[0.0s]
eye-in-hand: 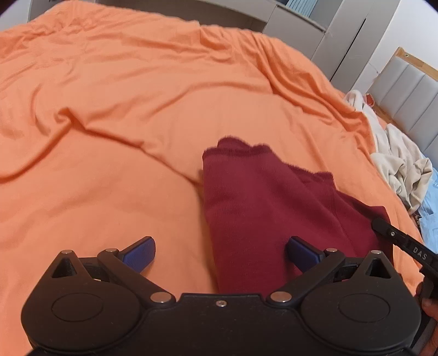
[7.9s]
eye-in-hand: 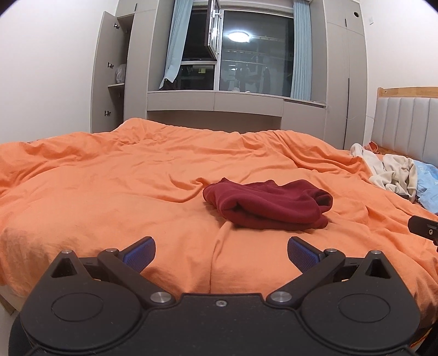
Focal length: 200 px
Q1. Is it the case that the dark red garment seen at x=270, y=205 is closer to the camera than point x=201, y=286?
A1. no

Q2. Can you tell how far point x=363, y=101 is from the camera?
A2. 1.684 meters

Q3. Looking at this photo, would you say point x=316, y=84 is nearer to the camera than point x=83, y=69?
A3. no

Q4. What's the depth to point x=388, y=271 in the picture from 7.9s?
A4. 0.065 meters

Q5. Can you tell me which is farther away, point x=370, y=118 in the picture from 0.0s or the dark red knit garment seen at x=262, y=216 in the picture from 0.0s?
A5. point x=370, y=118 in the picture from 0.0s

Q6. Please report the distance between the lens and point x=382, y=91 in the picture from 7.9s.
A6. 1.201 meters

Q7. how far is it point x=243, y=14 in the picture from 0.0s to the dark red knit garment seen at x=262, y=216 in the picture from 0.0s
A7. 1.627 meters

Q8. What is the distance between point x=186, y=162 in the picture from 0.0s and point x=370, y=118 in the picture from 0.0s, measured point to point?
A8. 0.822 meters

